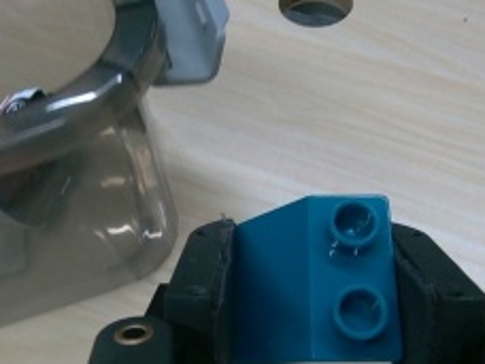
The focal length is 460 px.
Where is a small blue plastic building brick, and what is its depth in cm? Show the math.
Location: (313, 250)
Opposite edges: (314, 196), (317, 362)
Span in the image = √((317 − 314)² + (362 − 196)²) = 166 px
Actual span ≈ 2.9 cm
Distance from the camera = focal length × actual span / span in the image = 460 × 2.9 / 166 = 8.0 cm
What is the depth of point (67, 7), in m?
0.321
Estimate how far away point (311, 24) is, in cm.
30.4
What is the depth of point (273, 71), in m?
0.282
